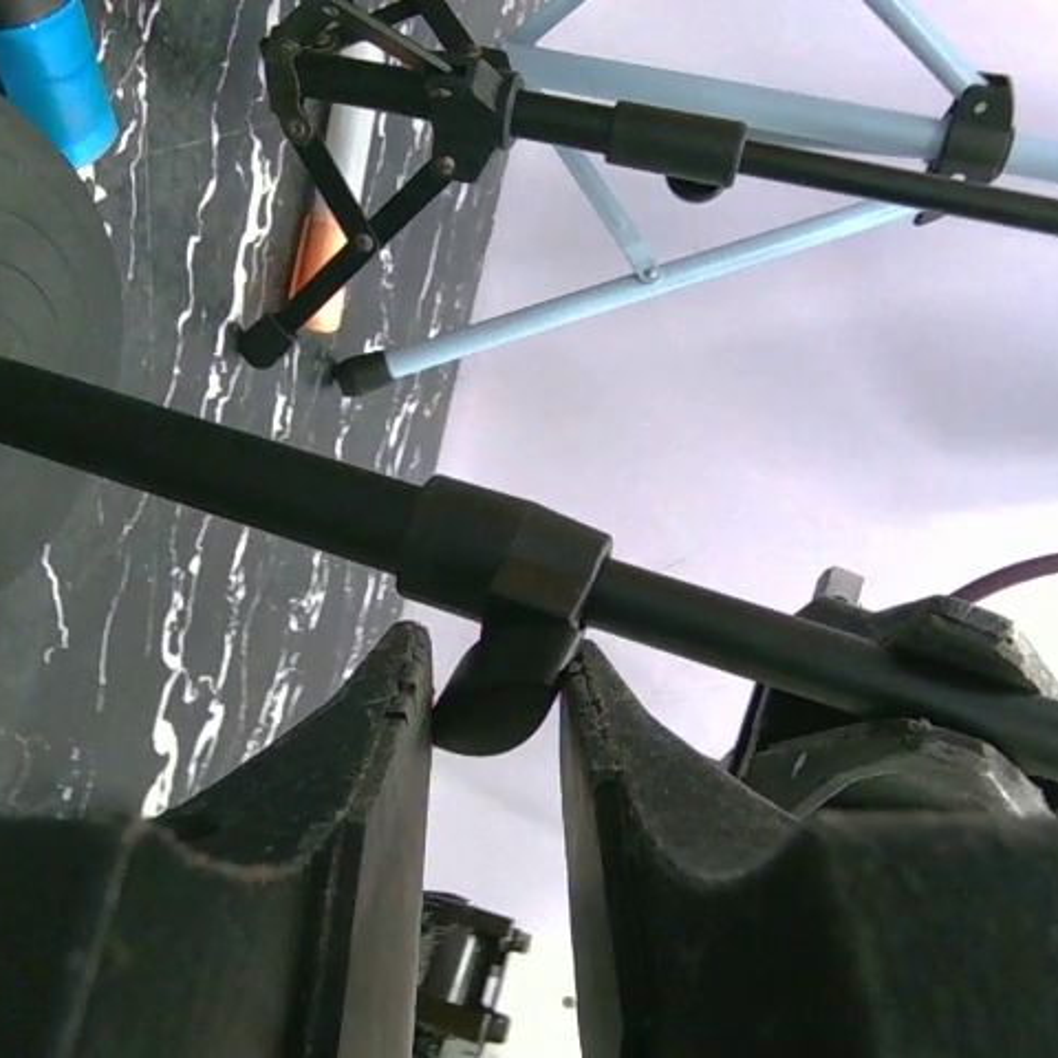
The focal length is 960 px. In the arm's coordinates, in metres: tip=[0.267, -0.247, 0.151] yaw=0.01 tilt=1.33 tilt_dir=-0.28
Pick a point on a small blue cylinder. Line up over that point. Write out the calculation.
Small blue cylinder: pixel (42, 54)
Spot straight below the gripper: (494, 651)
Gap right in the picture ≈ 0.097 m (measured in the arm's xy plane; from this camera angle, the point appears left of the landing spot)
Gap up in the picture ≈ 0.006 m
Picture right, in the arm's axes = (cos(yaw), sin(yaw)) = (cos(0.01), sin(0.01)) = (1.000, 0.010)
Picture up, in the arm's axes = (-sin(yaw), cos(yaw)) = (-0.010, 1.000)
Move = gap right × picture right + gap up × picture up = 0.097 × (1.000, 0.010) + 0.006 × (-0.010, 1.000) = (0.097, 0.007) m
Target = tip + move = (0.267, -0.247) + (0.097, 0.007) = (0.364, -0.240) m
Distance to move = √(0.097² + 0.007²) = 0.097 m
Lined up to begin with (within 0.02 m)? 0.097 ≥ 0.02, so no
